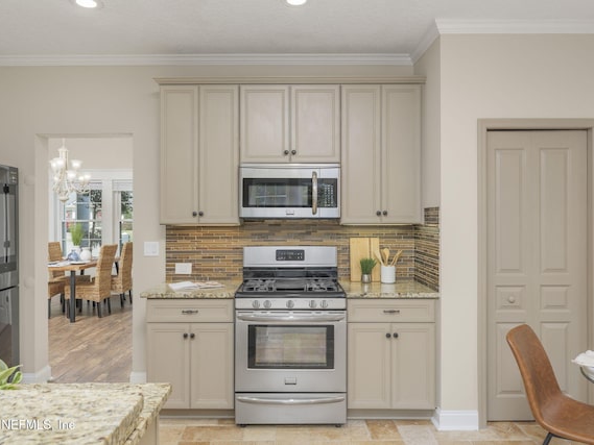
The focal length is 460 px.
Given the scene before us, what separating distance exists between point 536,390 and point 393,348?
1.06 m

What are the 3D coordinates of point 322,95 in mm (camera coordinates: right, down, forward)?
(182, -928, 3380)

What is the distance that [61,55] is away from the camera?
3556 millimetres

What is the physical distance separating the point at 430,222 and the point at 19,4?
293 centimetres

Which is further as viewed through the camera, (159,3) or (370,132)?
(370,132)

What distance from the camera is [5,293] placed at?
339 centimetres

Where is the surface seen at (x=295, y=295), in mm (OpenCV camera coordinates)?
(-7, 481, 3049)

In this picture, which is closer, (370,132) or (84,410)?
(84,410)

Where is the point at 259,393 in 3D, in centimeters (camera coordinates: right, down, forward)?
(-25, 112, 304)

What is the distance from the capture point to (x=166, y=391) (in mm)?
1309

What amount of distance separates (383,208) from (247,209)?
3.25ft

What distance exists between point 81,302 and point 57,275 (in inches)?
20.8

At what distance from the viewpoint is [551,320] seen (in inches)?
122

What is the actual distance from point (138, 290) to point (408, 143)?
92.9 inches

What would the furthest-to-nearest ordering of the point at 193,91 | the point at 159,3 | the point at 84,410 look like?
1. the point at 193,91
2. the point at 159,3
3. the point at 84,410

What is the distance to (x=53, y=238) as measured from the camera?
7.94 meters

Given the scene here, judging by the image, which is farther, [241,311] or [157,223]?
[157,223]

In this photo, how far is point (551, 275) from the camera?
3088mm

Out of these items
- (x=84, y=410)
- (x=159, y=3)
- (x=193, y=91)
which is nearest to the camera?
(x=84, y=410)

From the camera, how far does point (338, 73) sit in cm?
365

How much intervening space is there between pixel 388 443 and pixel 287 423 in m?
0.66

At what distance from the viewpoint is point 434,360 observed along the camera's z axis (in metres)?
3.10

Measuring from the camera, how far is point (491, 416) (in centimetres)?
312
